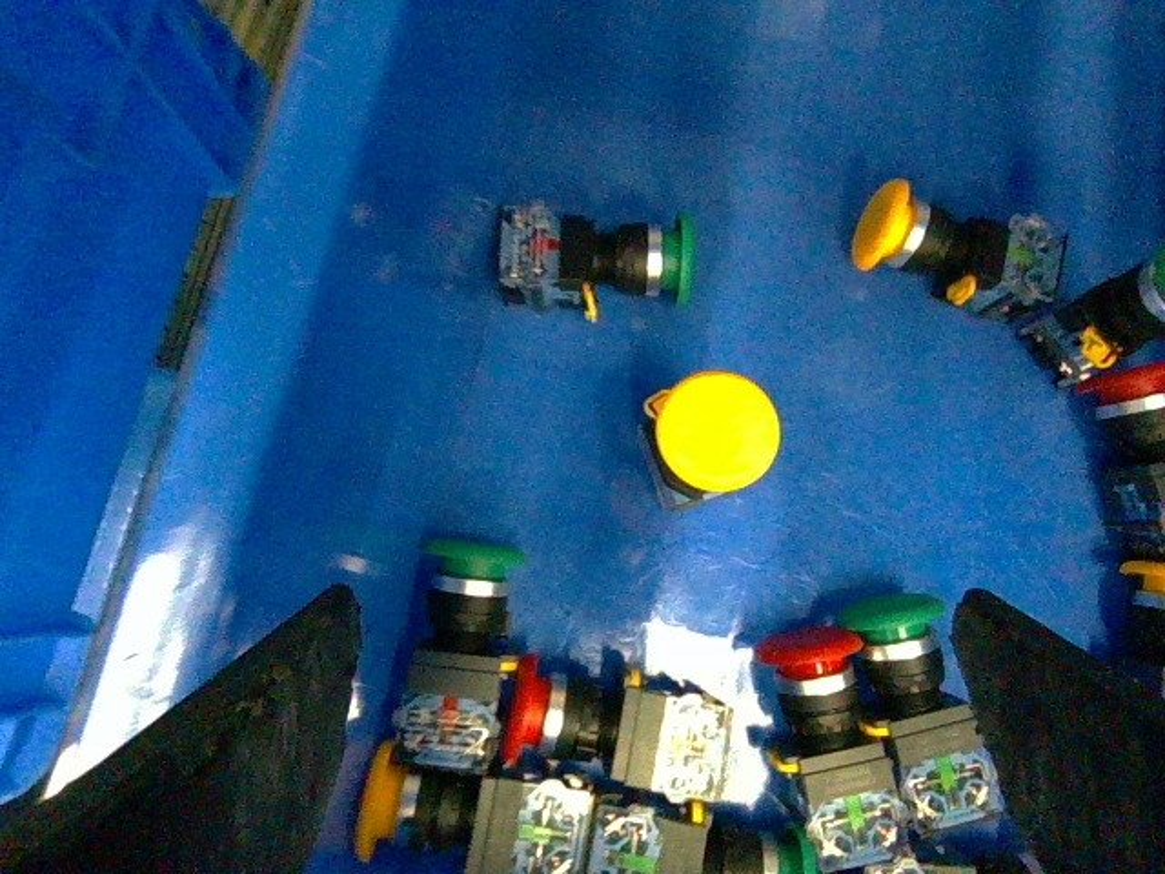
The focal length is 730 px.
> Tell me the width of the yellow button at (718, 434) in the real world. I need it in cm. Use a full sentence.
The span of the yellow button at (718, 434) from edge to edge is 3.6 cm.
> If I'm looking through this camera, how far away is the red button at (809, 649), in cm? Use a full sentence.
From where the picture was taken, the red button at (809, 649) is about 23.8 cm away.
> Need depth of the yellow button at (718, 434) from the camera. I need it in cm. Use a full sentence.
The yellow button at (718, 434) is at a depth of 20.9 cm.
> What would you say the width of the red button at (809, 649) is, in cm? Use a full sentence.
The span of the red button at (809, 649) from edge to edge is 1.7 cm.
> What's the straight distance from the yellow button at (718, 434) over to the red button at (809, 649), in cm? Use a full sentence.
A string stretched from the yellow button at (718, 434) to the red button at (809, 649) would measure 8.4 cm.
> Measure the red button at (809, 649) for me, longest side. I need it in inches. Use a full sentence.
The span of the red button at (809, 649) along its longest direction is 1.4 in.
